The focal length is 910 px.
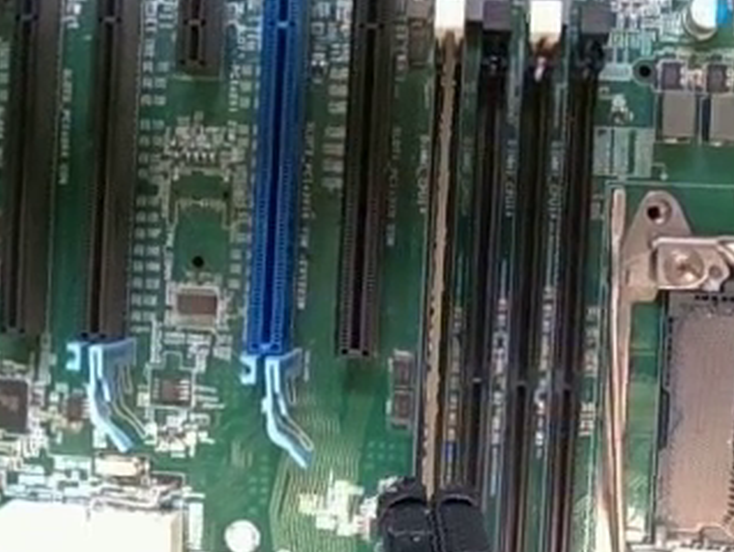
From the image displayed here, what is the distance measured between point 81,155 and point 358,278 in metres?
0.07

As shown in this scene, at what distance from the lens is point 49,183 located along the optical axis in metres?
0.22

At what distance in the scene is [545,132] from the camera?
208mm

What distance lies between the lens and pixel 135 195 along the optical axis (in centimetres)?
21.9

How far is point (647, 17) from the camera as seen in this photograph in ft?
0.68

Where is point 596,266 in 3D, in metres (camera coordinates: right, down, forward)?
(0.052, -0.002, 0.209)

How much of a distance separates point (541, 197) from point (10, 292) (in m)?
0.13

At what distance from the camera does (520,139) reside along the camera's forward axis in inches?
8.20

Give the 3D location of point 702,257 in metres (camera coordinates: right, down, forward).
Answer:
(0.075, -0.004, 0.204)

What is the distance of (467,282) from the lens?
0.21 m

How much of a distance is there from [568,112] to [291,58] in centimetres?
6.4

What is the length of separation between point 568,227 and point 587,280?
13 millimetres

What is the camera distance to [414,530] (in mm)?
140

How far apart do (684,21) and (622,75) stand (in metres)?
0.02

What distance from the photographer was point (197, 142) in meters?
0.22

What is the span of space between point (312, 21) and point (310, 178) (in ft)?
0.12

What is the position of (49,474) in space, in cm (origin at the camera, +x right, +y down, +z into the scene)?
(-7.8, 4.9, 22.3)

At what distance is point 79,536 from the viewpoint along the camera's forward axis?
215 mm
